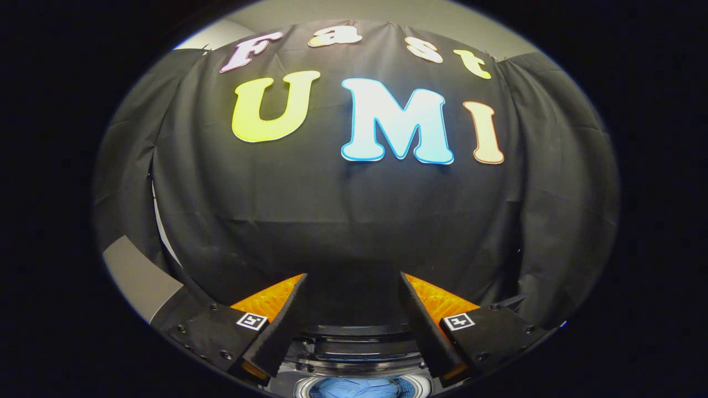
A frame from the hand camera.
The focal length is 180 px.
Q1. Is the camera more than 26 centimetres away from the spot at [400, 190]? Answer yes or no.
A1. Yes

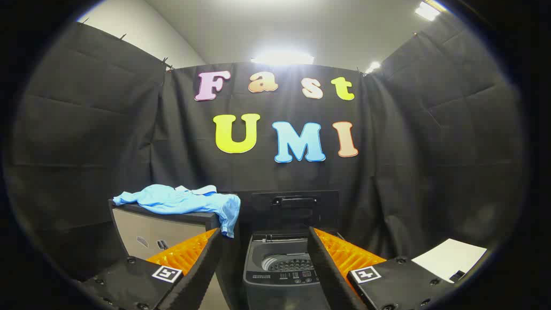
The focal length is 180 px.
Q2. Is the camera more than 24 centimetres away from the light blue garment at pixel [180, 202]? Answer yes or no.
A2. Yes

